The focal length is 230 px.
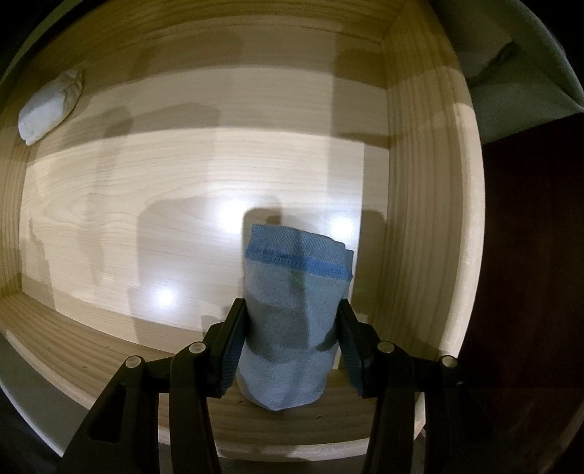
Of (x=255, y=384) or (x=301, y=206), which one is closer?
(x=255, y=384)

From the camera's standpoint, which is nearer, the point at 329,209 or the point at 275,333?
the point at 275,333

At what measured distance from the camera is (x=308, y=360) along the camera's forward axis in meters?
0.095

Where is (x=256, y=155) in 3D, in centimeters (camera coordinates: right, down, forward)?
(-2.4, -5.9, 13.7)

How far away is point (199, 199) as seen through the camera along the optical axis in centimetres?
13.7

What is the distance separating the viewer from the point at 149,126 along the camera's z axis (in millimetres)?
123

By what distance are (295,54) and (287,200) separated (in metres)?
0.116

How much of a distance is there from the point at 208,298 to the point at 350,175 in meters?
0.127

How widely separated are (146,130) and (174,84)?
0.041m

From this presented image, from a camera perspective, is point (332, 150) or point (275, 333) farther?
point (332, 150)

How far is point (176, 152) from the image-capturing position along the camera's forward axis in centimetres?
13.1

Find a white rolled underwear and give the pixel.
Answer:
(49, 106)

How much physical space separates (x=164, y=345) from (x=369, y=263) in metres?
0.171

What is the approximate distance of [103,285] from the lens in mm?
136

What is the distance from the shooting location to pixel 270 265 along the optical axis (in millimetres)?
88

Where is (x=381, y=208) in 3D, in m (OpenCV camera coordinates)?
(0.061, -0.026, 0.148)

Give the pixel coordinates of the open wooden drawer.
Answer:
[412,182]

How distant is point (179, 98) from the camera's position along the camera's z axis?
0.401ft

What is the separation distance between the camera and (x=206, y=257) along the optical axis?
0.140 m

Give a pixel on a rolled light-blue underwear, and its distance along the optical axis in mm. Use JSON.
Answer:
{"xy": [292, 314], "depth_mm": 90}
